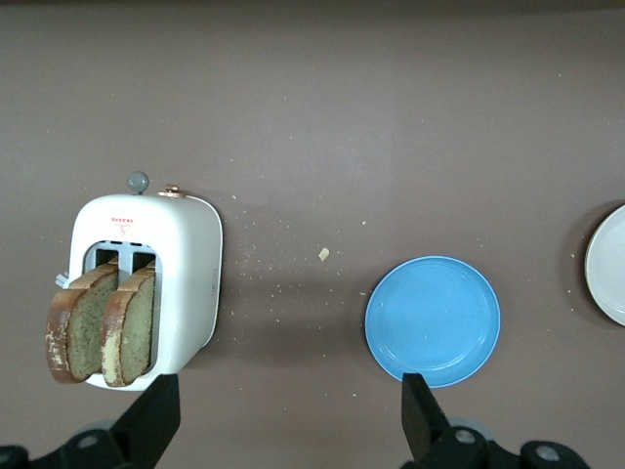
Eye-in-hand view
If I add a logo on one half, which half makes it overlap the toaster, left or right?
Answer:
left
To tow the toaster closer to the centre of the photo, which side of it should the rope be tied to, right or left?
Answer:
right
